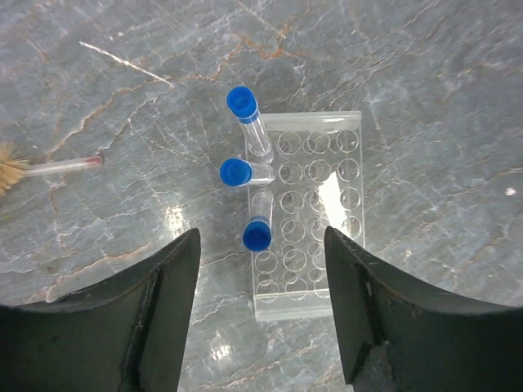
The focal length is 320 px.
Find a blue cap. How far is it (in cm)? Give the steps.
Position in the image: (257, 237)
Endpoints: (257, 220), (257, 251)
Span in the image = 251 - 220 = 31 px
Actual span ~ 1.4 cm
Distance from the camera = focal length * actual span / span in the image = 320 * 1.4 / 31 = 14.5 cm
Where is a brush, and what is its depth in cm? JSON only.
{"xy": [15, 167], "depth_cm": 20.5}
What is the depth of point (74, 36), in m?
0.220
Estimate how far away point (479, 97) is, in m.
0.249
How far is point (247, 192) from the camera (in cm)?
23.5
